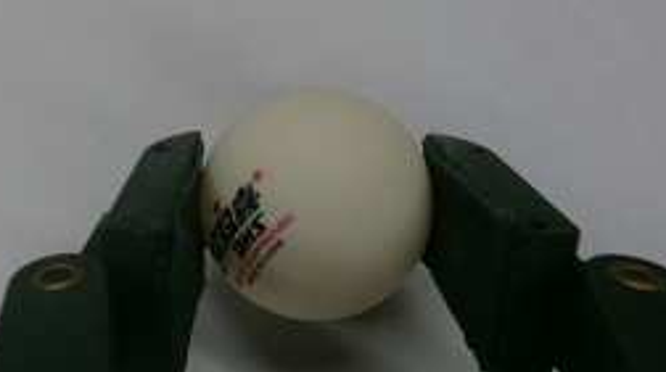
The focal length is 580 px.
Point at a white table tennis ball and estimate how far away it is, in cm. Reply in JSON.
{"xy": [315, 180], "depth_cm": 7.1}
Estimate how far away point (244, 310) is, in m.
0.111
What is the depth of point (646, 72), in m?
0.147
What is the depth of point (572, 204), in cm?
12.8
